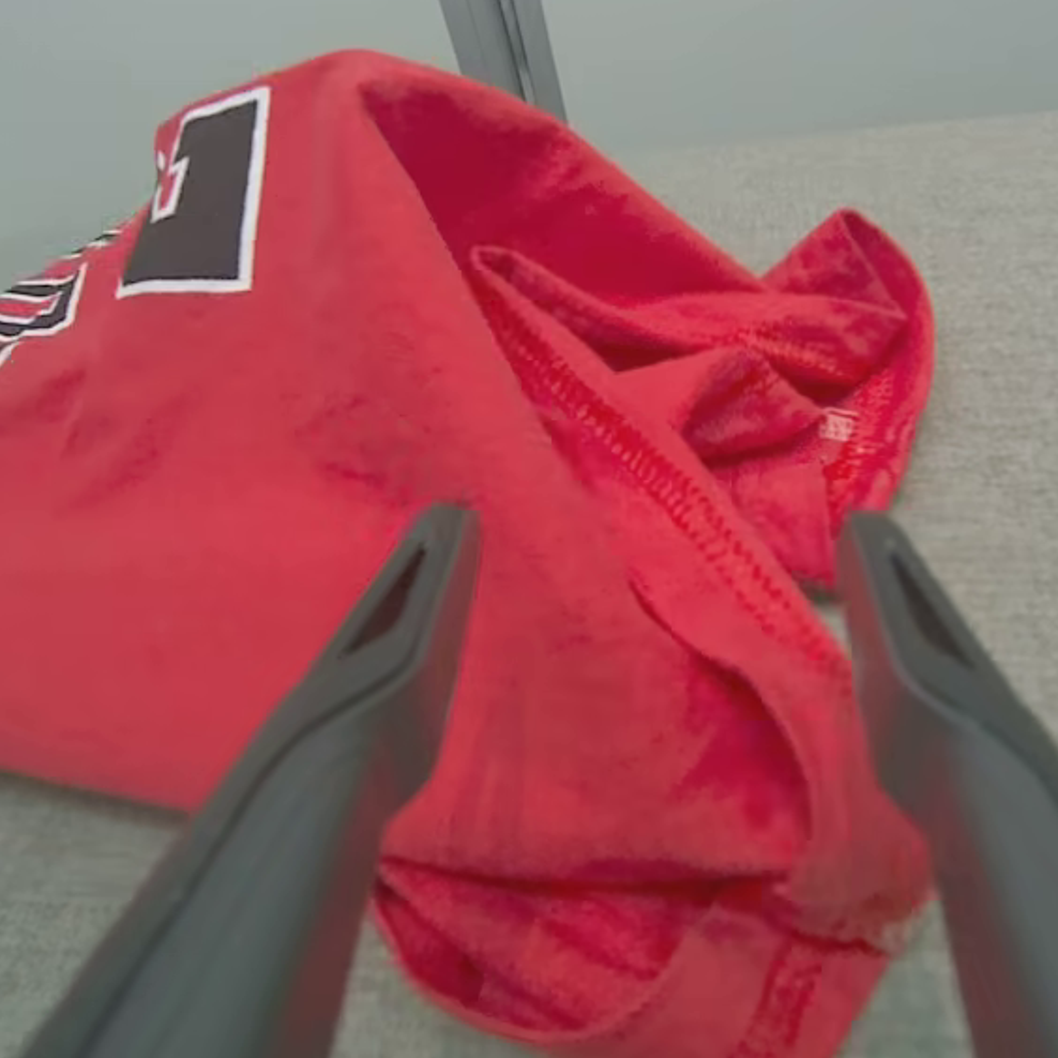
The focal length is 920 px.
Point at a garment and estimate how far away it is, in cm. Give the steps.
Location: (0, 539)
Opposite edges: (164, 803), (450, 75)
Size in pixels = √((450 − 164)² + (803 − 75)²) = 782 px
Real size ≈ 13.5 cm
Distance = focal length × real size ÷ size in pixels = 920 × 13.5 ÷ 782 = 15.9 cm
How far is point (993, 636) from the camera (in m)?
0.154
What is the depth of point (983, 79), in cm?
57.3
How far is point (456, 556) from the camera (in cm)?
9.6
